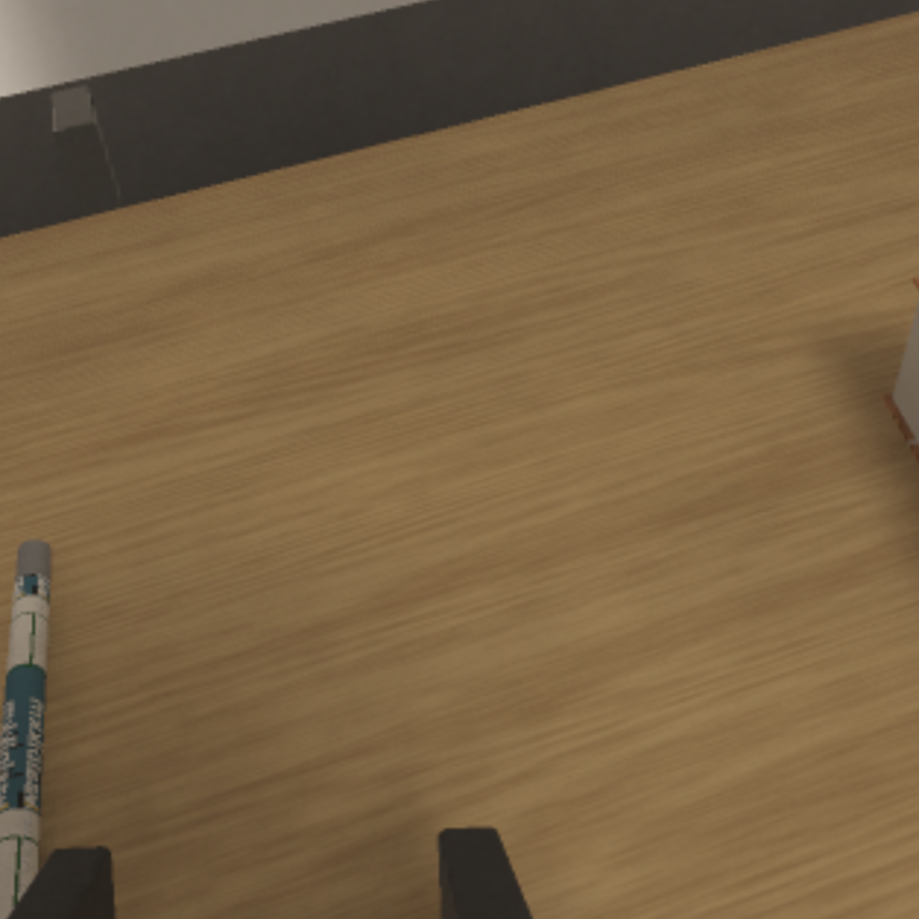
Measured at the fingertips, my distance to the pen is 7.0cm.
Aiming the tool tip at the surface at (914, 724) without moving forward requires 10.0cm right and 1.0cm up.
The lateral move that lines the hand up with the surface at (124, 223) is 8.2cm left.
In the left-right direction, the surface at (794, 580) is displaced from the claw by 9.4cm right.
